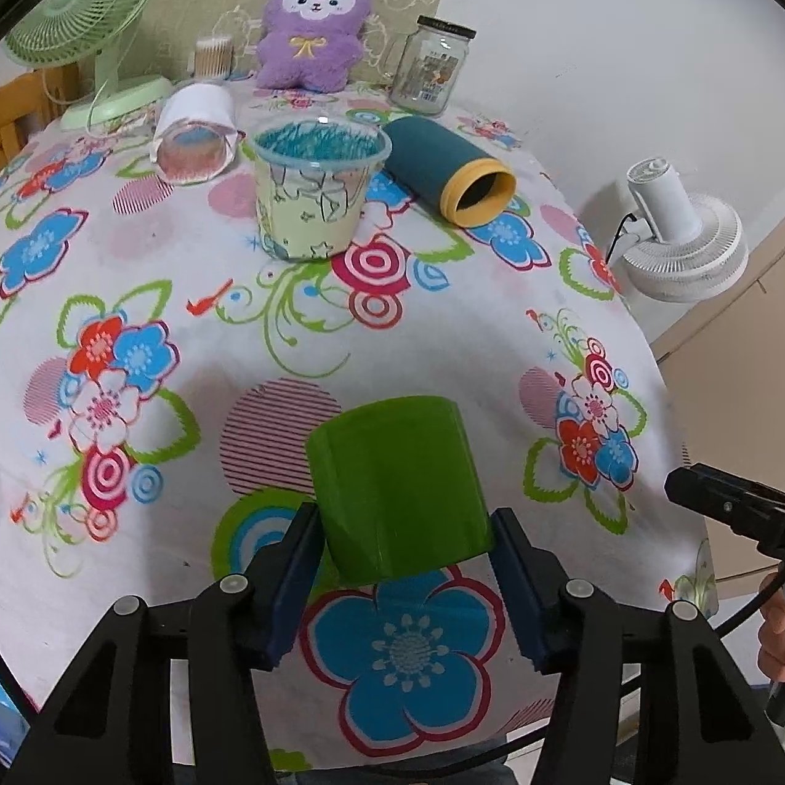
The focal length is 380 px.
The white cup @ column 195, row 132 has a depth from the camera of 182 mm.
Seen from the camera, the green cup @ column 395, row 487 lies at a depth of 96 mm.
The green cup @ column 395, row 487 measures 46 mm across.
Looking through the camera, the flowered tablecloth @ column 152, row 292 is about 170 mm away.
